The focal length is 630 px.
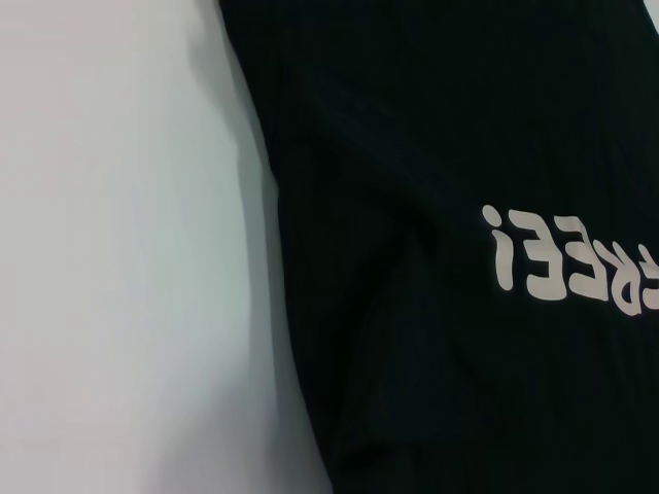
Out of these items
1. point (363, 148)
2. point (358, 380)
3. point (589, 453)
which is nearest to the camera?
point (358, 380)

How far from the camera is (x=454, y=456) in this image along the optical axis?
0.24 metres

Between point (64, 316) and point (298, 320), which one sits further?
point (298, 320)

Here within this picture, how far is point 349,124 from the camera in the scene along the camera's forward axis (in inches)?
10.28

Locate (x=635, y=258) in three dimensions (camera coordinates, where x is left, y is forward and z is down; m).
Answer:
(-0.199, 0.402, 0.005)

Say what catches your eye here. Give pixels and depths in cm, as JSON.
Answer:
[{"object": "shirt", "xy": [453, 309], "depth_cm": 28.1}, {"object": "lettering", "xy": [557, 265], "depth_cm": 34.8}]

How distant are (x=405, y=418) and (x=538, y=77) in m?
0.29

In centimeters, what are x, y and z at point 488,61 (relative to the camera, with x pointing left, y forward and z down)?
(-10.4, 39.7, -11.9)

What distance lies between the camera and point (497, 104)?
38.3 cm

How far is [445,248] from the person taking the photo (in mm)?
281

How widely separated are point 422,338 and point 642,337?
0.641 ft

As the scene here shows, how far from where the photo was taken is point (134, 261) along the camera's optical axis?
0.684 ft

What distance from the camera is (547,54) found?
448mm

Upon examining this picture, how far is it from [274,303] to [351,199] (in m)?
0.06

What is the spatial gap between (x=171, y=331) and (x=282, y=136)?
9.6 centimetres

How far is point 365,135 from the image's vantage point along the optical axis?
0.26 meters

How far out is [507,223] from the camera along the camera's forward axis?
0.34 meters
